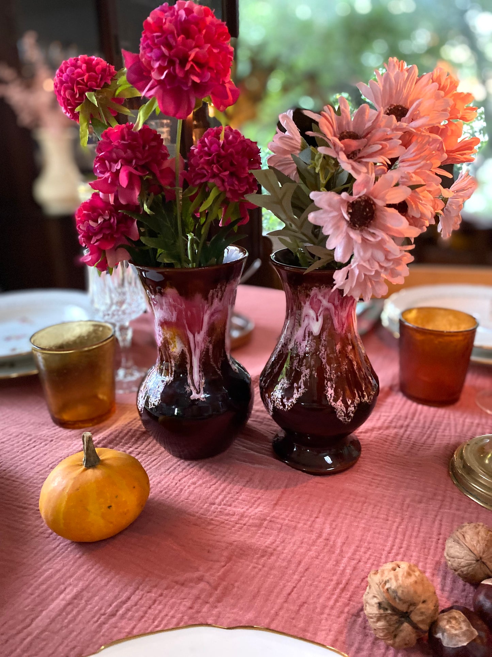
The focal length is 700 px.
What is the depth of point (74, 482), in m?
0.469
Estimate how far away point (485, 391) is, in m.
0.655
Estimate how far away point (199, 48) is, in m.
0.418
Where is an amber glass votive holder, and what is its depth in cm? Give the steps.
Position in the image: (77, 372)
Edges: (70, 322), (83, 427)
Size in the image = √((83 − 70)² + (427 − 322)²) = 106 px
True size ≈ 9.1 cm
Depth = focal length × true size / size in the image = 700 × 9.1 / 106 = 60.1 cm
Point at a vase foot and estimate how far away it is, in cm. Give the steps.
Position in the image: (316, 453)
Edges: (273, 449), (358, 457)
Size in the image = √((358 − 273)² + (457 − 449)²) = 85 px
True size ≈ 6.6 cm
Depth = focal length × true size / size in the image = 700 × 6.6 / 85 = 54.4 cm
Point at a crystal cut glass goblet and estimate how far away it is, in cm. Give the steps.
Position in the image: (120, 313)
Edges: (113, 269), (132, 391)
Size in the image = √((132 − 113)² + (391 − 269)²) = 123 px
True size ≈ 12.6 cm
Depth = focal length × true size / size in the image = 700 × 12.6 / 123 = 71.7 cm
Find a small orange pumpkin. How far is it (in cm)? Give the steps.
Position in the image: (93, 493)
Edges: (42, 517), (144, 469)
Size in the image = √((144 − 42)² + (517 − 469)²) = 113 px
True size ≈ 7.6 cm
Depth = focal length × true size / size in the image = 700 × 7.6 / 113 = 47.1 cm
